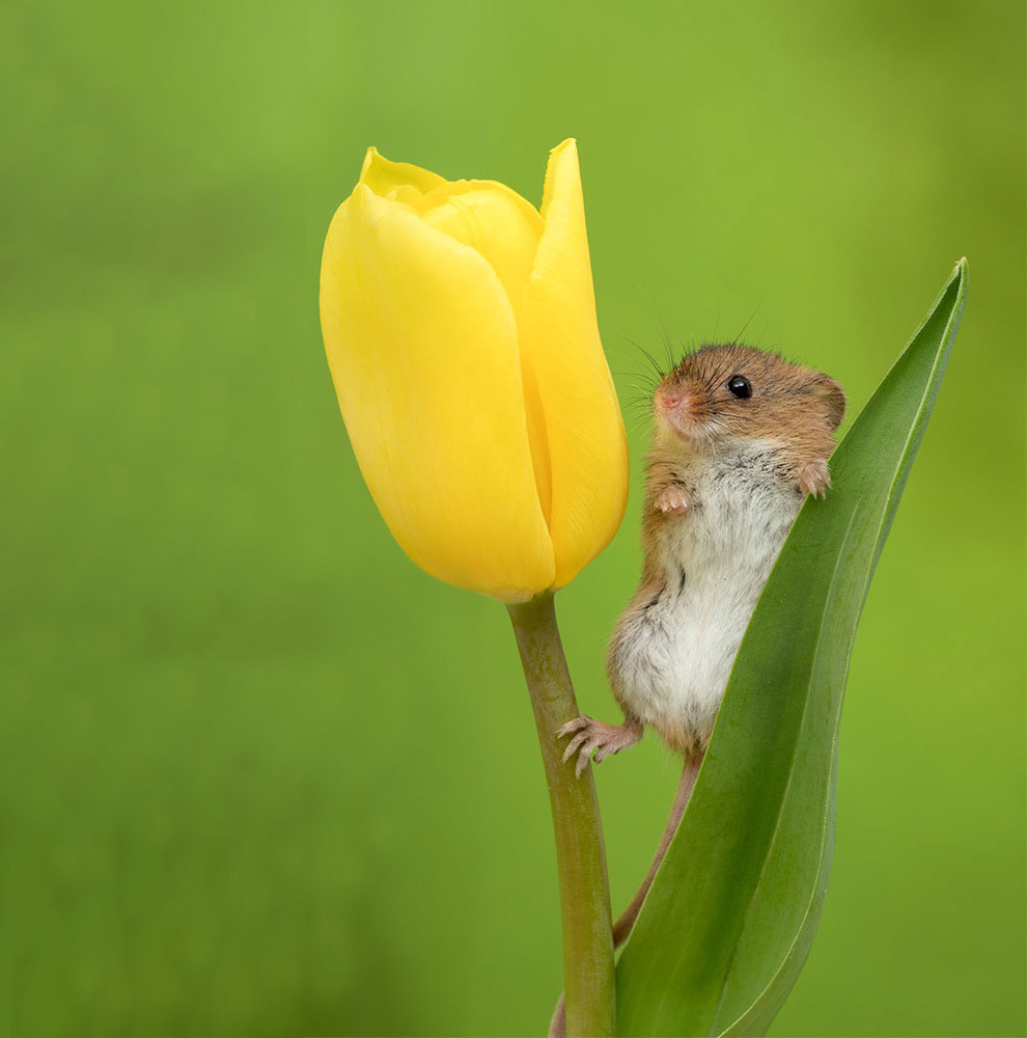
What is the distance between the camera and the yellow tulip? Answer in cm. 22.6 cm.
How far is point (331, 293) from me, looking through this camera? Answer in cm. 23.0 cm.
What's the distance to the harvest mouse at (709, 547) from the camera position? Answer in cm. 26.3 cm.
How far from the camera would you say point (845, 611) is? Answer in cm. 23.6 cm.
